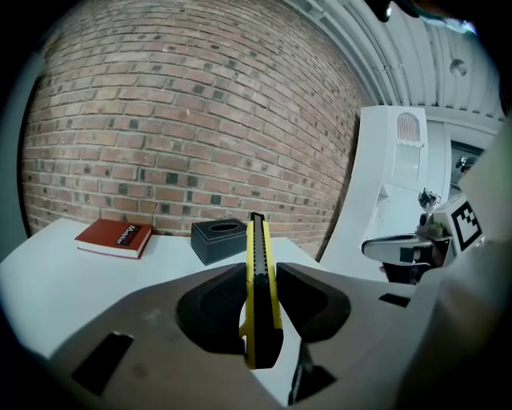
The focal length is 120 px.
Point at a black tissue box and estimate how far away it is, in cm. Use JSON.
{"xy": [219, 238], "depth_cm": 34.1}
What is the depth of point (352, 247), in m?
0.740
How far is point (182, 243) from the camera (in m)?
0.401
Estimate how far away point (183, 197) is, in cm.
41.2
